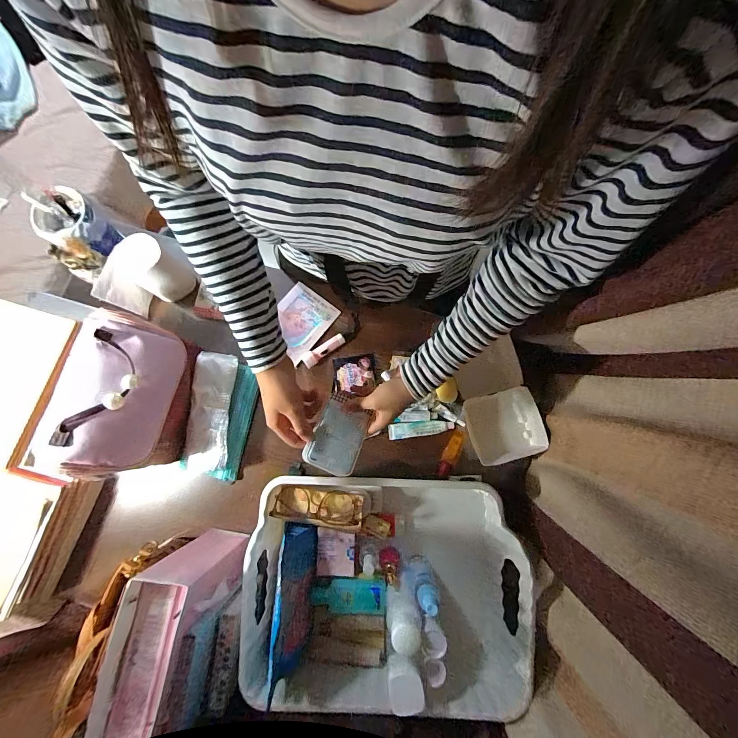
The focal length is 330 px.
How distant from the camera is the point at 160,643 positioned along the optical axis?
400 mm

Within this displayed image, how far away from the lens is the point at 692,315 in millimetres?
257

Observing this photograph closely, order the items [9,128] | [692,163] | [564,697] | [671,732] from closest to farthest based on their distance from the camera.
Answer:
1. [692,163]
2. [671,732]
3. [564,697]
4. [9,128]

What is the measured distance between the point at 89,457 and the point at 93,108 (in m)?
0.419

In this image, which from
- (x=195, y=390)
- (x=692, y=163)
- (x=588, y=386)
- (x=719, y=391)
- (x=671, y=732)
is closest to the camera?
(x=692, y=163)

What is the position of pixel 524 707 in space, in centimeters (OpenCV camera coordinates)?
(19.5, 42.5, 41.0)

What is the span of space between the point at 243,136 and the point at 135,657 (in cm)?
57.3

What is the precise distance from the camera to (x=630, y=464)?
1.235 feet

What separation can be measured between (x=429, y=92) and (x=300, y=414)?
34.8cm

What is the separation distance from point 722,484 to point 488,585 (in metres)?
0.357

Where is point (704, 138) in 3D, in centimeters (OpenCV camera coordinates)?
(17.4, -11.9, 16.9)

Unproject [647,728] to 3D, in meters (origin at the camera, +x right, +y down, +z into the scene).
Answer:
(0.247, 0.320, 0.290)

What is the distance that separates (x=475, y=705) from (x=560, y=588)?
0.611 ft

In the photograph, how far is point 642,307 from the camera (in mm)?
301

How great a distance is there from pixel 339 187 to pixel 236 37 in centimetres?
8.5

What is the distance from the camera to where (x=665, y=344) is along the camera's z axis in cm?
30.2

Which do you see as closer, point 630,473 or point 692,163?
point 692,163

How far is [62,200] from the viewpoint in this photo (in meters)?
0.549

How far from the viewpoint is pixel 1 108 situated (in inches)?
41.85

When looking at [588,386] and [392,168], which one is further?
[588,386]

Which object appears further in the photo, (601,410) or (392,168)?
(601,410)

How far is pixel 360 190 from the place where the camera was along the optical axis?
0.220m

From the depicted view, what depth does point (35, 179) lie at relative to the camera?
105.0 cm
